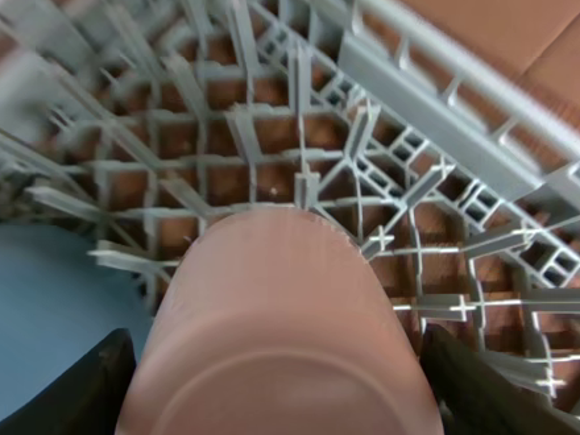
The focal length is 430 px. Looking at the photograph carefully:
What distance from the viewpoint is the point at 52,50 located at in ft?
0.991

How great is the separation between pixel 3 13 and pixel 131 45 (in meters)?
0.078

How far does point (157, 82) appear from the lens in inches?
13.22

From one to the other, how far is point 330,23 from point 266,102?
75 millimetres

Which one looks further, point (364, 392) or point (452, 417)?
point (452, 417)

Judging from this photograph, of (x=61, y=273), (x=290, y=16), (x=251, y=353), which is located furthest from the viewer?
(x=290, y=16)

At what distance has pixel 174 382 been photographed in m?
0.067

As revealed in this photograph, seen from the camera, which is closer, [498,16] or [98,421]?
[98,421]

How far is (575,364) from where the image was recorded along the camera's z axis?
292 mm

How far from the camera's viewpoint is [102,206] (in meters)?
0.314

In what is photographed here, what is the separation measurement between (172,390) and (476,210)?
28.9 centimetres

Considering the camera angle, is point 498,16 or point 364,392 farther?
point 498,16

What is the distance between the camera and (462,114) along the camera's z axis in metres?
0.268

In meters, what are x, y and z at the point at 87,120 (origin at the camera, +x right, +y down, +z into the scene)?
(-0.153, -0.073, 0.319)

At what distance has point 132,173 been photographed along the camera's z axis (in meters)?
0.320

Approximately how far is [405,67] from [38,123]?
0.891 ft

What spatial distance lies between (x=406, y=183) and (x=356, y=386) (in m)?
0.259

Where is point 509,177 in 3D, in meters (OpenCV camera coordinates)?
(0.142, -0.026, 0.277)

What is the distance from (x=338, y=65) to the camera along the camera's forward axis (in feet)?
1.068

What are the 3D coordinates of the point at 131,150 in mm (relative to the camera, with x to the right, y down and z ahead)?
(-109, -46, 290)

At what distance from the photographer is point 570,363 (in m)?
0.292

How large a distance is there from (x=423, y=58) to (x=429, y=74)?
0.011 metres

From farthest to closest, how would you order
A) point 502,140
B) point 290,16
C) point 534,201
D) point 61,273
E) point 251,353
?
point 290,16
point 534,201
point 502,140
point 61,273
point 251,353
